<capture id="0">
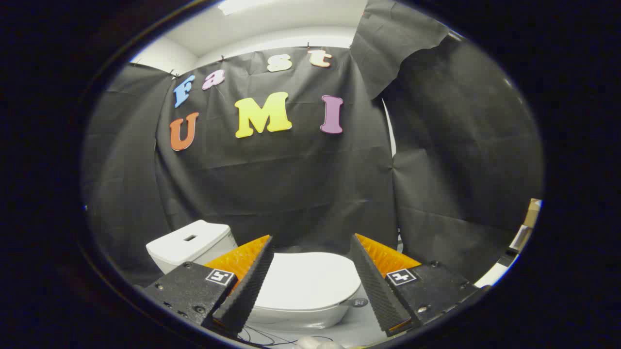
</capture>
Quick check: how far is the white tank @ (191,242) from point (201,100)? 48.1 in
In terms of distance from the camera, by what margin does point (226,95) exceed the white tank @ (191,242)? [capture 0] 21.5 in
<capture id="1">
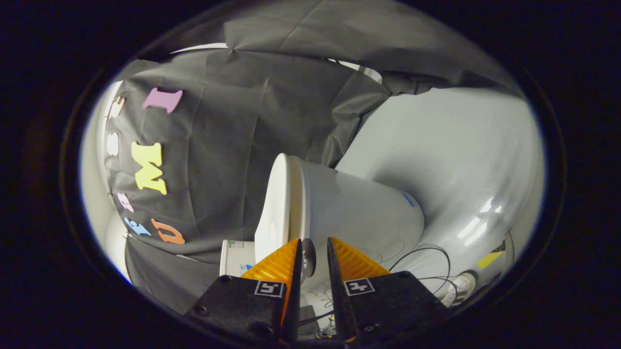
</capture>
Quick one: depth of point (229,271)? 15.2 in
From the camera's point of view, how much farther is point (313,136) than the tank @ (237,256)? 19.4 in
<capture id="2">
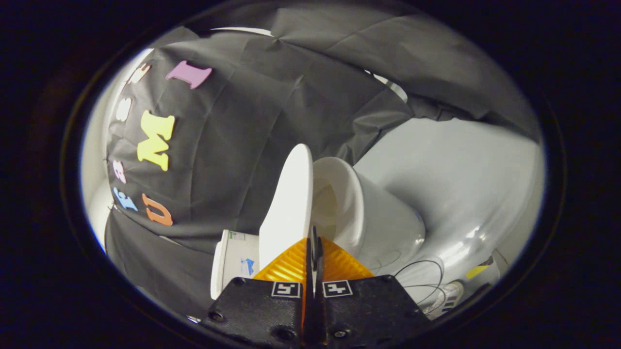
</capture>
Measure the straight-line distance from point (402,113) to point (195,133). 47.1 in
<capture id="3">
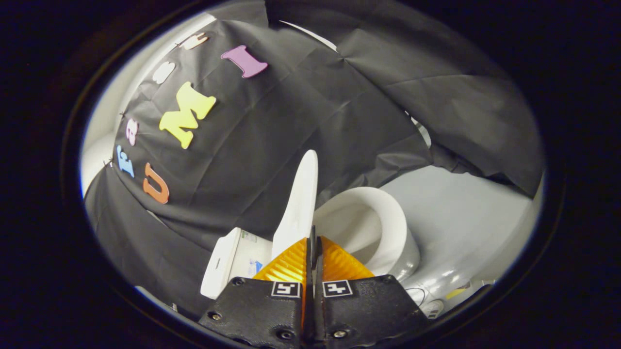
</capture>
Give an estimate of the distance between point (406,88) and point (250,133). 33.8 in
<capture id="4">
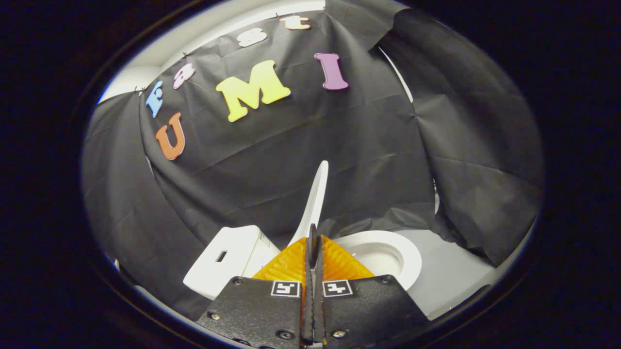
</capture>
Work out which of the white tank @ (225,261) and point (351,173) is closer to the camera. The white tank @ (225,261)
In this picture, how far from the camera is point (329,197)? 41.7 in
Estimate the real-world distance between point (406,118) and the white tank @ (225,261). 45.6 in
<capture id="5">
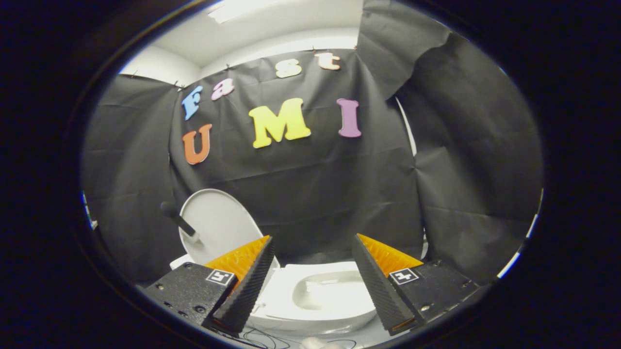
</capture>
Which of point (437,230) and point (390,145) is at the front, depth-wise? Point (437,230)
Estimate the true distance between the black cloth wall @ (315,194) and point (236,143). 27.7 in
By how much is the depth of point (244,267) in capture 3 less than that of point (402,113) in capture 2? 12.9 in
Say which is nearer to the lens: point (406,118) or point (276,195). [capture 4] Point (406,118)
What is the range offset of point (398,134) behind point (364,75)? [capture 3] 8.6 in
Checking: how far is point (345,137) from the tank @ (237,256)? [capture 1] 36.3 in
